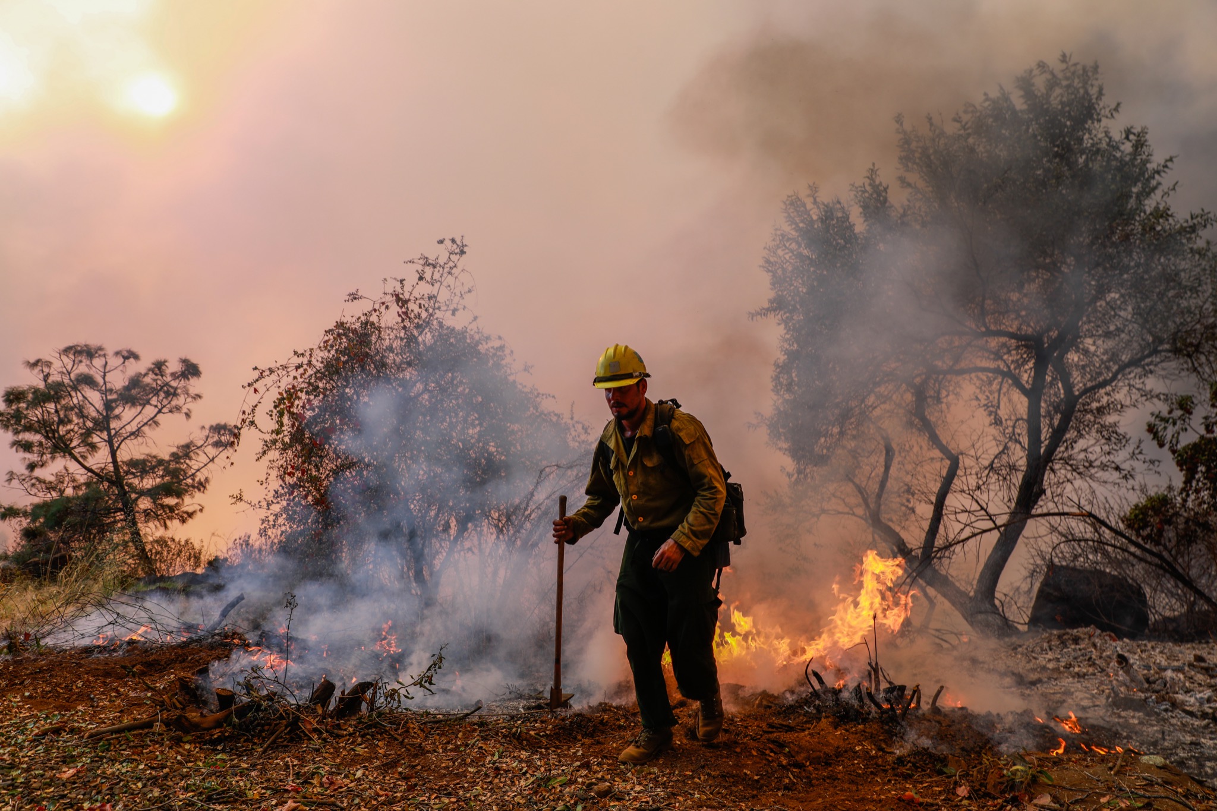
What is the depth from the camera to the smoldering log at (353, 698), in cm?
420.3
